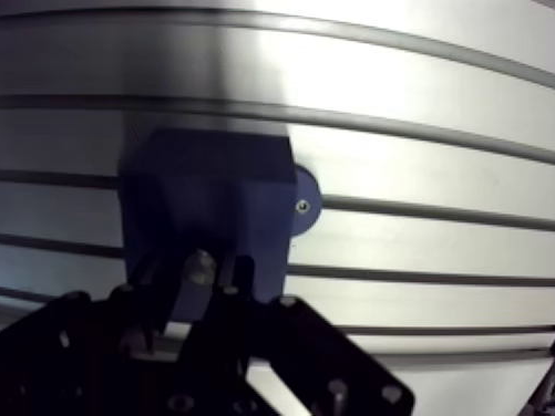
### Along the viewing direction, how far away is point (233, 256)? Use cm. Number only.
17.7

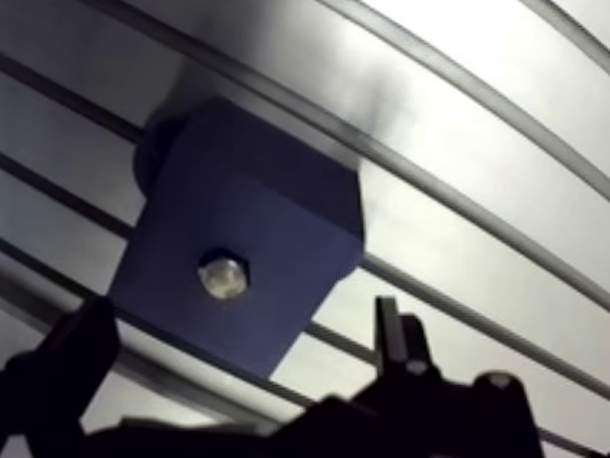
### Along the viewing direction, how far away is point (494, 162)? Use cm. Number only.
24.6

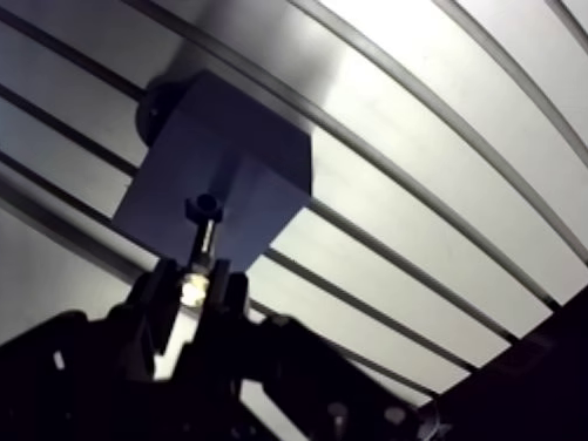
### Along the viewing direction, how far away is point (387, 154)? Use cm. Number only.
26.8

